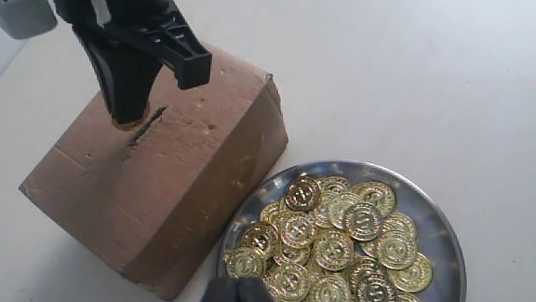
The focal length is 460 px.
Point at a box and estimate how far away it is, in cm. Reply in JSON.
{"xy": [150, 200], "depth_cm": 35.1}
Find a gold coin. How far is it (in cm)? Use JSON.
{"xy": [396, 247], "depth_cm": 38.9}
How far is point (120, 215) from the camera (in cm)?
35.3
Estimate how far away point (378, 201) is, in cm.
40.5
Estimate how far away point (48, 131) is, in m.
0.549
